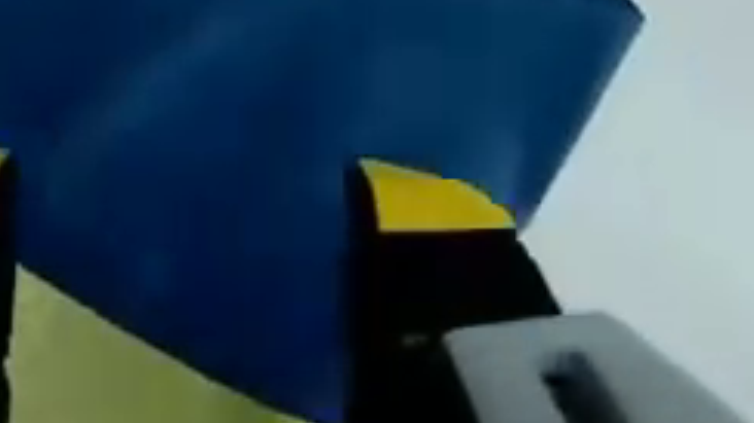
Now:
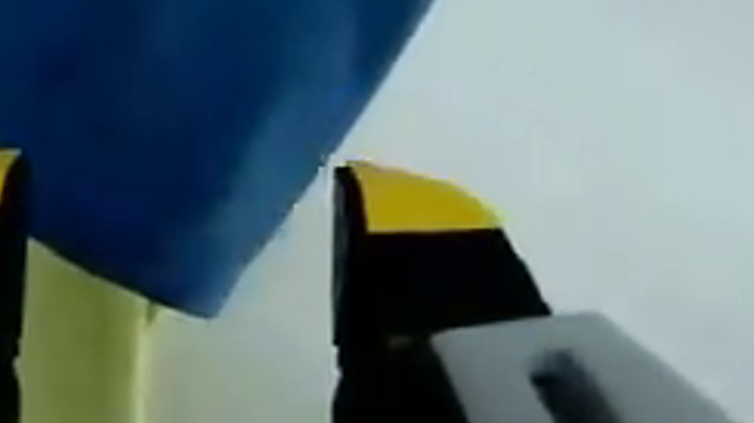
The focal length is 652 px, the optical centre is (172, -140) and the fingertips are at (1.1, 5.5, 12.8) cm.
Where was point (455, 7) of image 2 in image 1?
[598, 144]
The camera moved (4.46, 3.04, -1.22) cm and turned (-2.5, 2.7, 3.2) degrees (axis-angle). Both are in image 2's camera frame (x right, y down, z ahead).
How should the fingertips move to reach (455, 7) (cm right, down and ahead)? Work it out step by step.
Same point in image 1: (598, 144)
Lens distortion: too large to triangulate
Depth: about 17.9 cm
Right of the camera: about 8.5 cm
Down from the camera: about 4.4 cm
From the fingertips = (right, down, depth) - fingertips = (8.5, 4.4, 17.9) - (1.1, 5.5, 12.8) = (7.4, -1.1, 5.1) cm
Between the fingers? no
